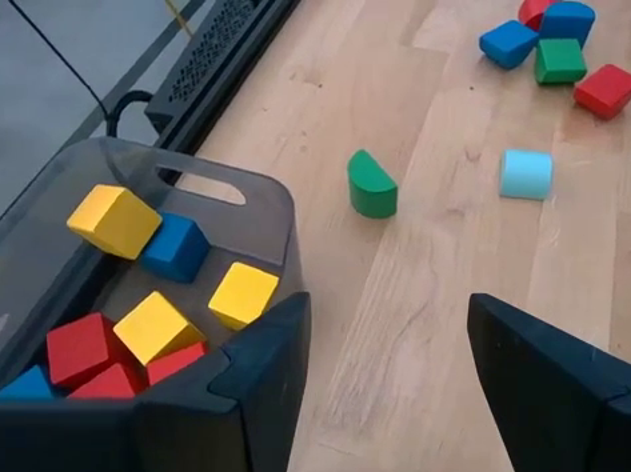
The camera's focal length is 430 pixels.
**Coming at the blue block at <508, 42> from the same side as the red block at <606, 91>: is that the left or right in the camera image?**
right

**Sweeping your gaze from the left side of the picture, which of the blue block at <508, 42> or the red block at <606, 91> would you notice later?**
the red block

